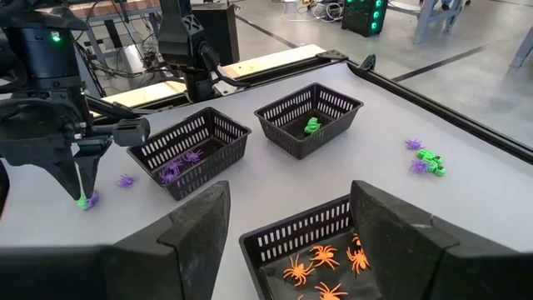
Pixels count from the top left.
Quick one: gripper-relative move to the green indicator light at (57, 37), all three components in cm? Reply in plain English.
20.5 centimetres left, 6.4 centimetres up and 17.2 centimetres forward in the gripper frame.
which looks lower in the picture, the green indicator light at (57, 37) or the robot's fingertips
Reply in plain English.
In the picture, the robot's fingertips appear lower than the green indicator light at (57, 37).
